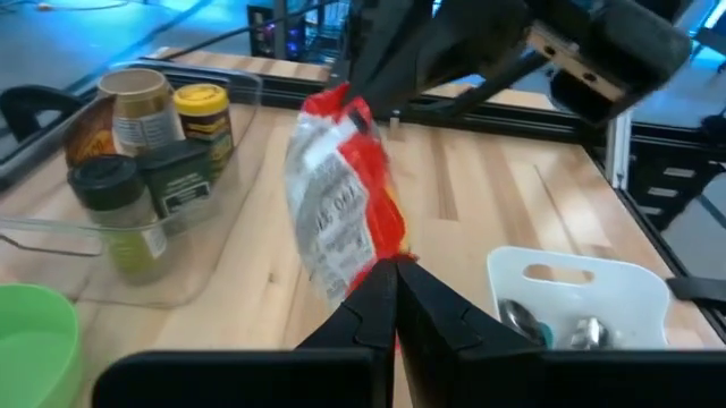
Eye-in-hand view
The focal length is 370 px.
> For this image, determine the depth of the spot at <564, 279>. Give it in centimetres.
about 37.8 cm
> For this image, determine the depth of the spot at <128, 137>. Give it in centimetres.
about 36.4 cm
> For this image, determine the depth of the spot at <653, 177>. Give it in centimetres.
about 62.7 cm
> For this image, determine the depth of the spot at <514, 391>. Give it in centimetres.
about 4.1 cm
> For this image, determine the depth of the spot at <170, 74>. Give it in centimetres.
about 42.3 cm
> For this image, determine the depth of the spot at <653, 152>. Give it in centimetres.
about 60.3 cm
